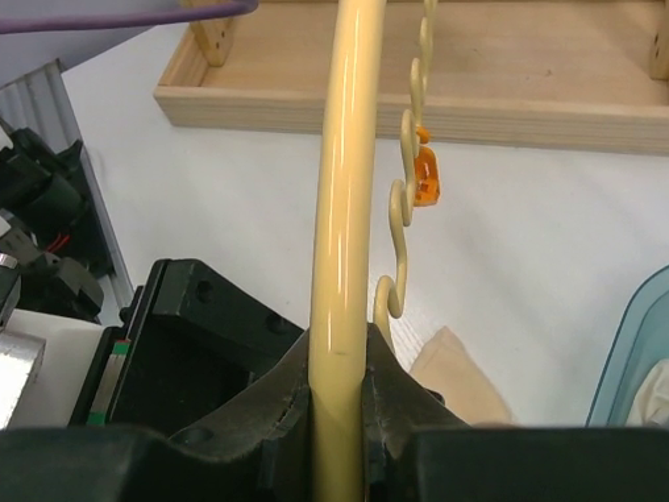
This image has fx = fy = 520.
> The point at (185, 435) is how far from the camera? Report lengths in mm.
The camera is 75 mm from the point at (185, 435).
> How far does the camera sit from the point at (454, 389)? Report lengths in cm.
Around 42.2 cm.
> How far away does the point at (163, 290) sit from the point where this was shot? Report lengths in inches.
Approximately 6.9 in.
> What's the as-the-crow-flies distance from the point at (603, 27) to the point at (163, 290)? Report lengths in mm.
approx 608 mm
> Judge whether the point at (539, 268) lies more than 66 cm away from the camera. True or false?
false
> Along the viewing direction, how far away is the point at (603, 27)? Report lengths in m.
The camera is 0.582 m from the point at (603, 27).
